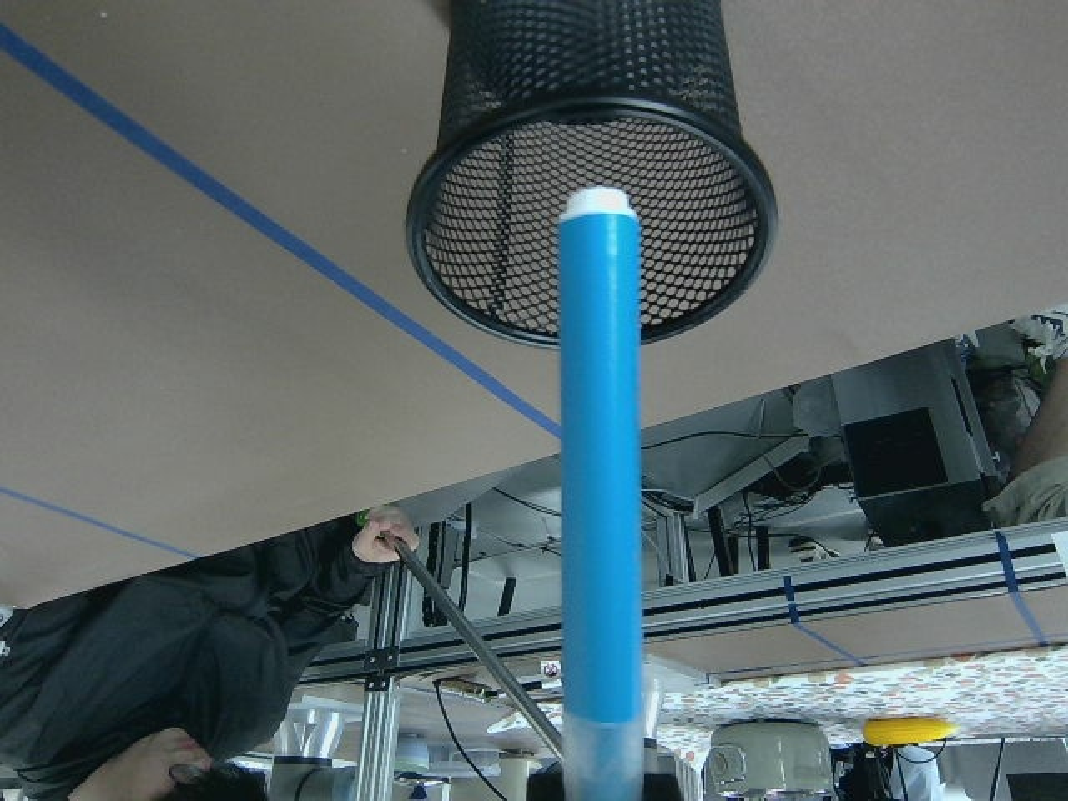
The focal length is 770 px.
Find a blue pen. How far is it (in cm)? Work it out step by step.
Location: (603, 468)
Edges: (563, 494), (639, 493)
Size in the image = √((639 - 563)² + (494 - 493)²) = 76 px
Physical size ≈ 1.2 cm
Distance from the camera = focal length · physical size / size in the image = 770 · 1.2 / 76 = 12.2 cm
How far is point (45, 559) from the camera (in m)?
0.754
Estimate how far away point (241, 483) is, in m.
0.571
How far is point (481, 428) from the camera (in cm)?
48.5
